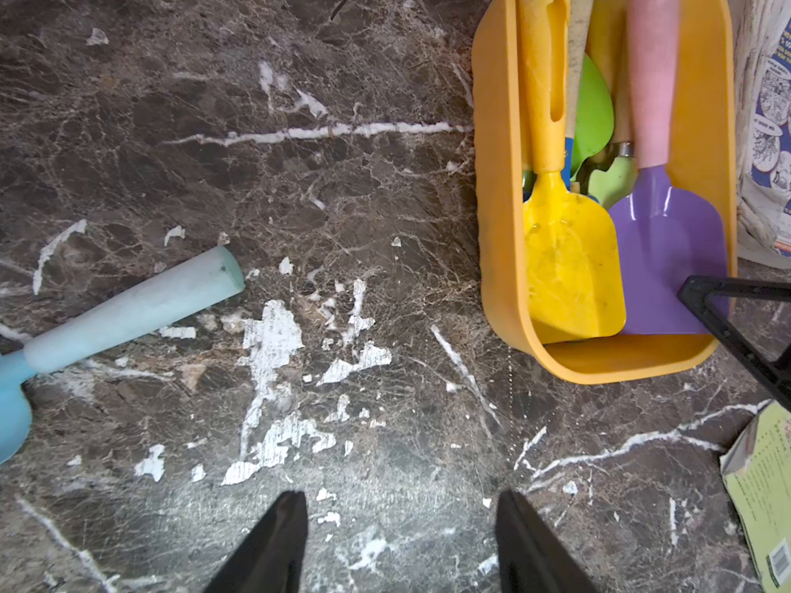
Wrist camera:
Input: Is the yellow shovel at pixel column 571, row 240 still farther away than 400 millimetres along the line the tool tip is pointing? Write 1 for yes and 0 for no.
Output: 0
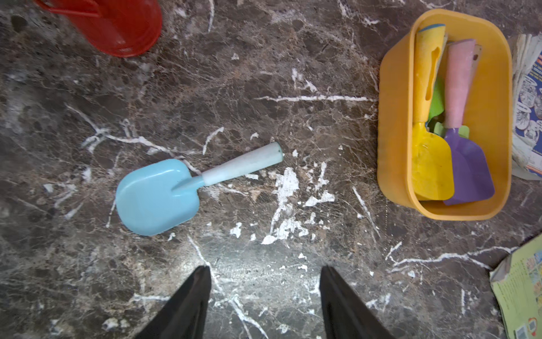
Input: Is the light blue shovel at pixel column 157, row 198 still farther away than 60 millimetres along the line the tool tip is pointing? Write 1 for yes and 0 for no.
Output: 1
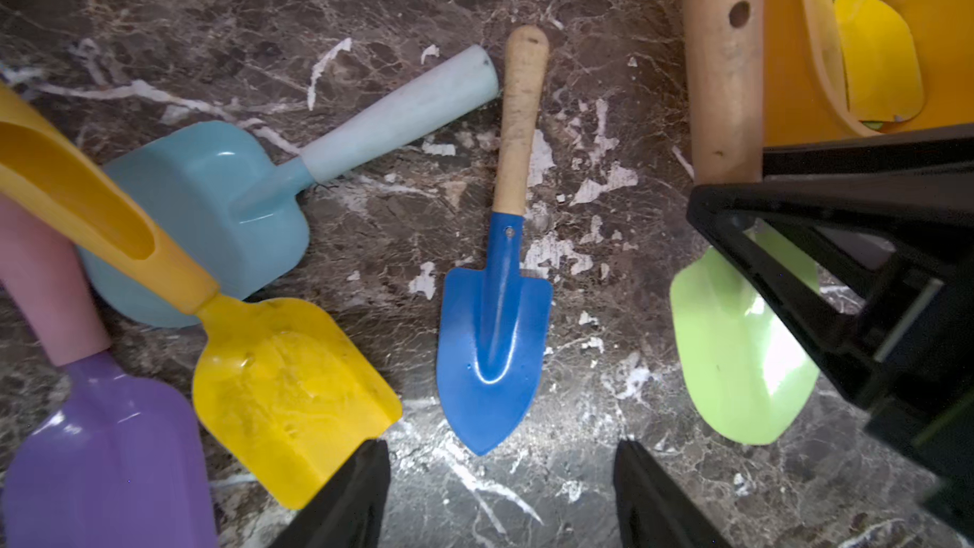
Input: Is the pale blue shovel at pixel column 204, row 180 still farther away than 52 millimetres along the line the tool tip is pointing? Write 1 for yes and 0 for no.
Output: 1
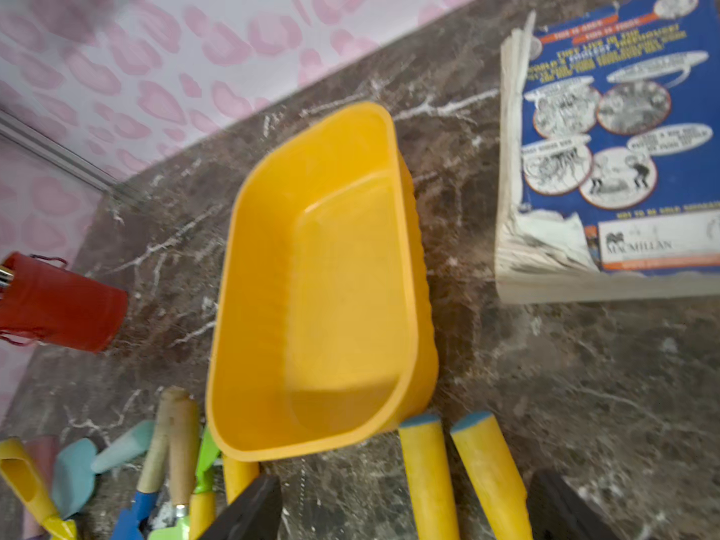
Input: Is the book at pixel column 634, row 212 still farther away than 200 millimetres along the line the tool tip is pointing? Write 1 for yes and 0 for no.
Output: 0
